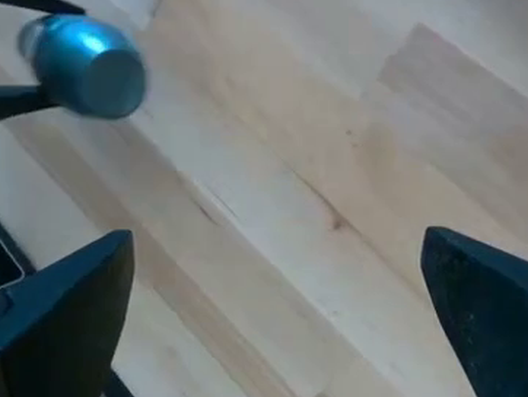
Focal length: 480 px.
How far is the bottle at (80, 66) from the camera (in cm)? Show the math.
Physical span ~ 4.1 cm
Edges: (65, 106), (99, 21)
Span in the image = sqrt((99 - 65)**2 + (106 - 21)**2) = 92 px
Depth = focal length * physical span / span in the image = 480 * 4.1 / 92 = 21.4 cm
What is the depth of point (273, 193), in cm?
24.4
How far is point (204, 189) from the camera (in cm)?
26.4
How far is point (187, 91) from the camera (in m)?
0.26
